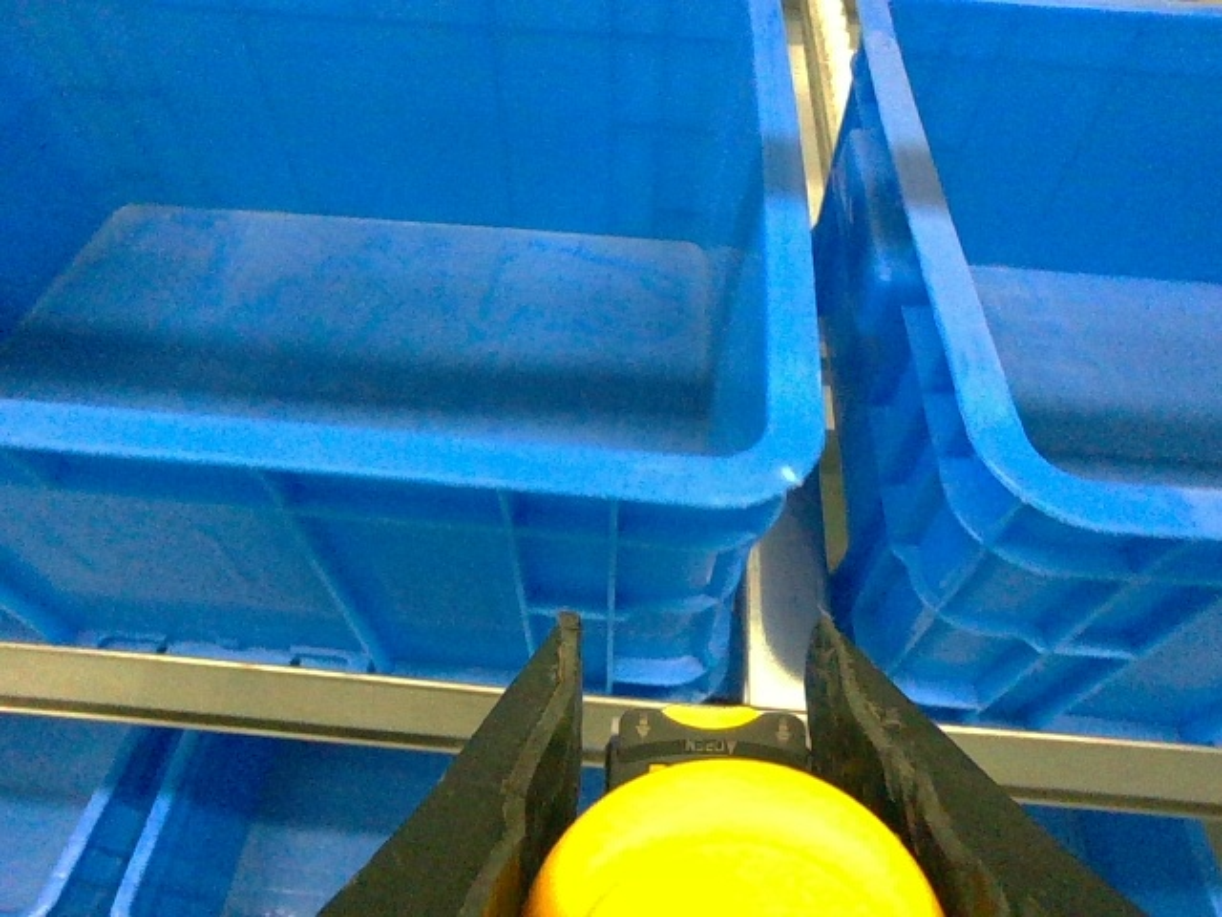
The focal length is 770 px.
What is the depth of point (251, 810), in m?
0.746
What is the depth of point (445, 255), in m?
0.497
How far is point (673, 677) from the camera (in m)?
0.280
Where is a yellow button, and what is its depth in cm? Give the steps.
Location: (726, 849)
Endpoints: (562, 837), (898, 837)
Size in pixels = 898 − 562 = 336 px
Actual size ≈ 3.1 cm
Distance from the camera = focal length × actual size / size in pixels = 770 × 3.1 / 336 = 7.1 cm
